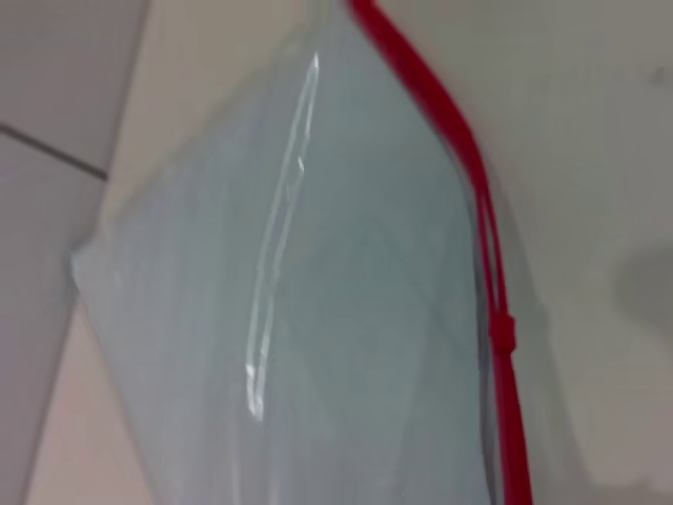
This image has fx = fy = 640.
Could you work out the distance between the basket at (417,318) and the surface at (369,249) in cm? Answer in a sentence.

I'd need a view that shows the basket, and this one doesn't.

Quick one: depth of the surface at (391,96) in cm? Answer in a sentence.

The surface at (391,96) is at a depth of 29.5 cm.

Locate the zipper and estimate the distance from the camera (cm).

(447,117), 27.2 cm

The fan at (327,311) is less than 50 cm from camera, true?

I can't answer that: there isn't a fan in the photo.

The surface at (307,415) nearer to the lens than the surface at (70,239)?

Yes.

